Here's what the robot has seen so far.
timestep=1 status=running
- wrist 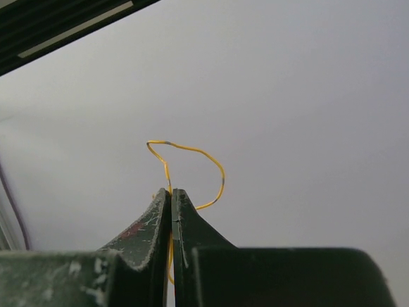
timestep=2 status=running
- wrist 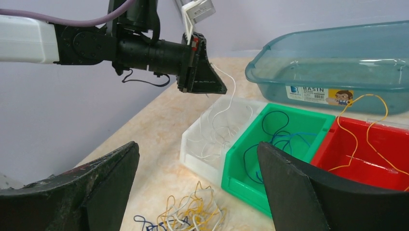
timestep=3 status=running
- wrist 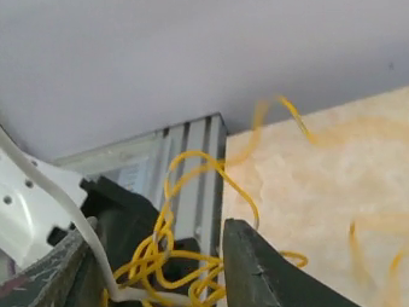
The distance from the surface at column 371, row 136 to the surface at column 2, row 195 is 36.2cm.
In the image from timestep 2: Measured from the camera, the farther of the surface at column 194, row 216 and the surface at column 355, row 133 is the surface at column 194, row 216.
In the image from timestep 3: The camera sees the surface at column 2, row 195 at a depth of 33.0cm.
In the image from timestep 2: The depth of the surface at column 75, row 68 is 63.2cm.
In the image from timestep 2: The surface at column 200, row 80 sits 38.2cm from the camera.
